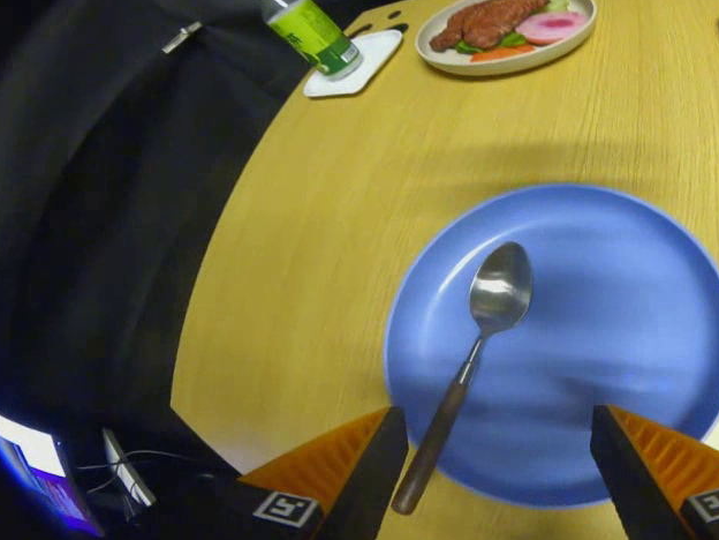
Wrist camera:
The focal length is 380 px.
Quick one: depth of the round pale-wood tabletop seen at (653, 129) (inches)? 7.6 inches
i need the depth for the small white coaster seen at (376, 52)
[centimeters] 44.0 centimeters
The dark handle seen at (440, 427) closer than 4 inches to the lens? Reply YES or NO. NO
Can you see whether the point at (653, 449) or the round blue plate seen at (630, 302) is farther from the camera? The round blue plate seen at (630, 302)
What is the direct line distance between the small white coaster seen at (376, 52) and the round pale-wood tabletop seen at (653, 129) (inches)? 15.2 inches
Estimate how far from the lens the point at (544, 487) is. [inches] 6.1 inches
